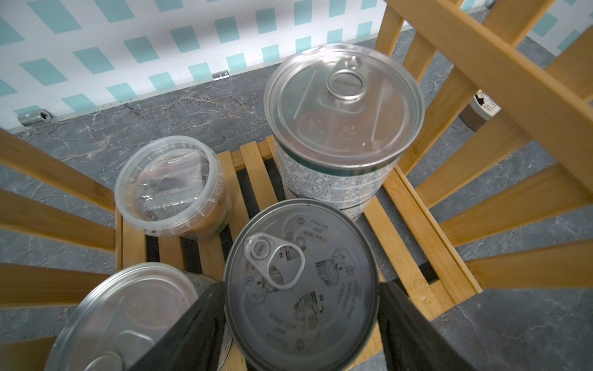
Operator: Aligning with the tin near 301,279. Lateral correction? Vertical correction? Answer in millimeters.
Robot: 1 millimetre to the right, then 3 millimetres up
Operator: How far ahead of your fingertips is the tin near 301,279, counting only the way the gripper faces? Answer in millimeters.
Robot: 7 millimetres
